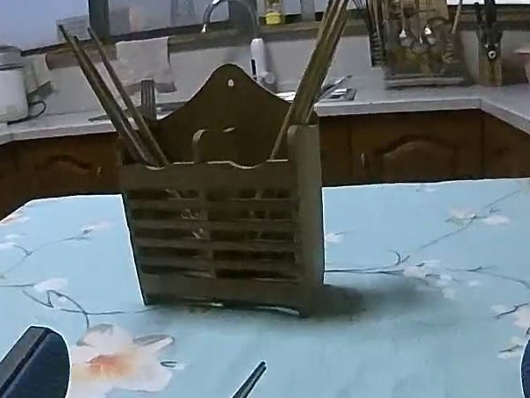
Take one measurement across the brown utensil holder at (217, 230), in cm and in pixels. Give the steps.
True size ≈ 15.4 cm
Opposite edges: (132, 247), (321, 216)
Size in pixels = √((321 − 132)² + (247 − 216)²) = 192 px
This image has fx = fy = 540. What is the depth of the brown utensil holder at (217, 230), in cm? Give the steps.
Depth = focal length × true size / size in pixels = 540 × 15.4 / 192 = 43.3 cm
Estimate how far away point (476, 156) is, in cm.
141.3
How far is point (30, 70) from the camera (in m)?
2.048
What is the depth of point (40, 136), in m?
1.569
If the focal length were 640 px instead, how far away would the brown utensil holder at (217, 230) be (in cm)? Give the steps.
Depth = focal length × true size / size in pixels = 640 × 15.4 / 192 = 51.3 cm
